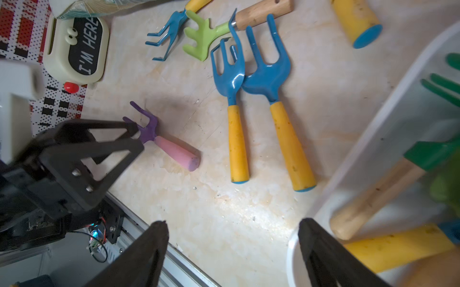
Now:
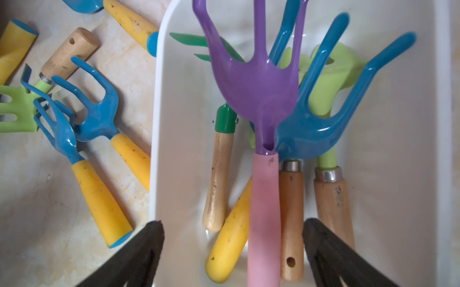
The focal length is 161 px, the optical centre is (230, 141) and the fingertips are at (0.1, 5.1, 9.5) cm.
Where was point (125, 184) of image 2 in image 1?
[257, 141]
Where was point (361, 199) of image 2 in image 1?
out of view
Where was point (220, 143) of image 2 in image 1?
[408, 175]
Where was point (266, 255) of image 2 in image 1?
out of view
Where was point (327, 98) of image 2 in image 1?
out of view
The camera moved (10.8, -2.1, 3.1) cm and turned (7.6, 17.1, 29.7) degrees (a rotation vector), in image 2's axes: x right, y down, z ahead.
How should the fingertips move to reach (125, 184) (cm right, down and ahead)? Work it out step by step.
Match in image 1: (257, 141)
Lens distortion: small
With the camera's turn undone = (257, 141) rotated by (-7.6, -17.1, -29.7) degrees = (213, 160)
Shift in x = 213 − 125 = 88 px
Pixels from centre = 213 − 230 = -17 px
Depth = (focal length × move right − pixels from centre × move ahead) / shift = (161 × 10.8 − (-17) × 3.1) / 88 = (1738.8 − (-52.7)) / 88 = 1791.5 / 88 = 20.4 cm
Right of the camera ≈ -13.4 cm
Down from the camera ≈ 5.1 cm
Offset = (right, down, depth) − fingertips = (-13.4, 5.1, 20.4) − (0.1, 5.1, 9.5) = (-13.5, 0.0, 10.9) cm
Is that point where the fingertips would close? no
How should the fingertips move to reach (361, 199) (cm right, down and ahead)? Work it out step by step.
Match in image 1: out of view, so can't triangulate
Depth ≈ 13.9 cm
Right of the camera ≈ 11.3 cm
Down from the camera ≈ 4.7 cm
Offset = (right, down, depth) − fingertips = (11.3, 4.7, 13.9) − (0.1, 5.1, 9.5) = (11.2, -0.4, 4.4) cm
Is that point where the fingertips would close? no
